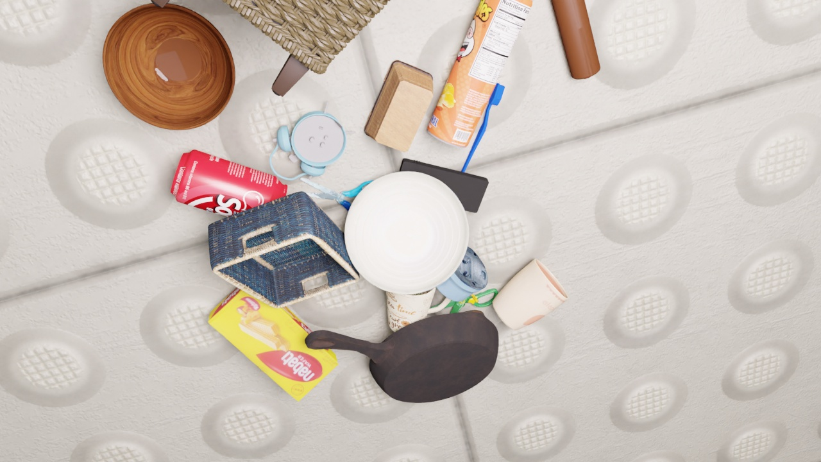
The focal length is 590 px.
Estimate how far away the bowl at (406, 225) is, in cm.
85.8
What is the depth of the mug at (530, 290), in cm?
98.5
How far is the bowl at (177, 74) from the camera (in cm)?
72.0
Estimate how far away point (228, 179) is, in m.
0.770
